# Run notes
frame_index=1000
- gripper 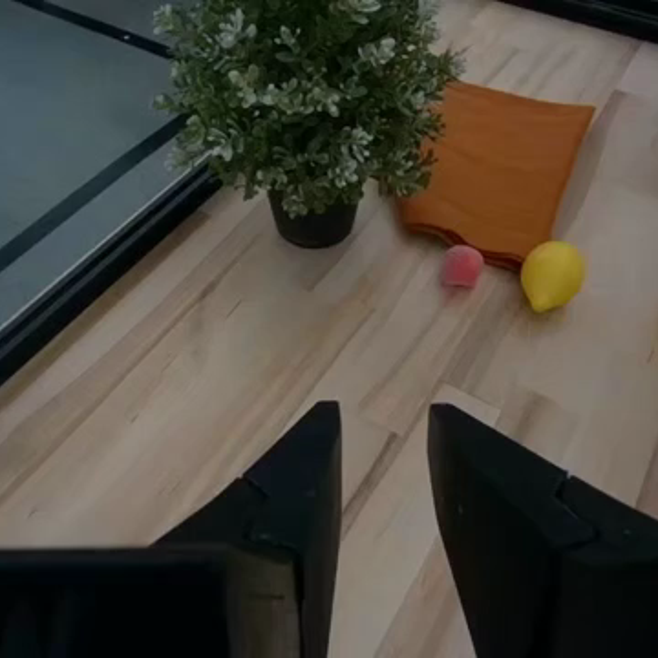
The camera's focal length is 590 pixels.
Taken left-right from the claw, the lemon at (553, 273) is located 0.14 m right.
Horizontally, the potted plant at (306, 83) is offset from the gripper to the left.
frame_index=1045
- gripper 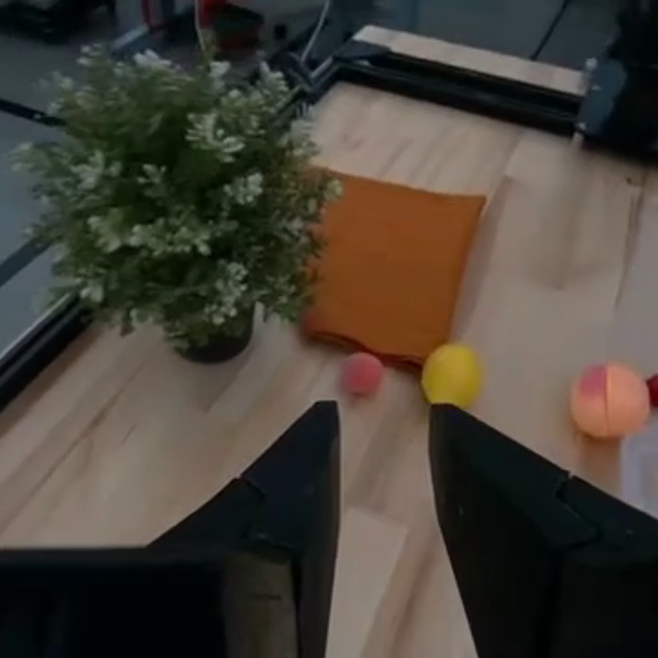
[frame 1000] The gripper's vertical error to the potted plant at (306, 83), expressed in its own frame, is 0.07 m up.
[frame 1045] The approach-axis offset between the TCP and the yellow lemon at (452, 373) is 0.28 m.
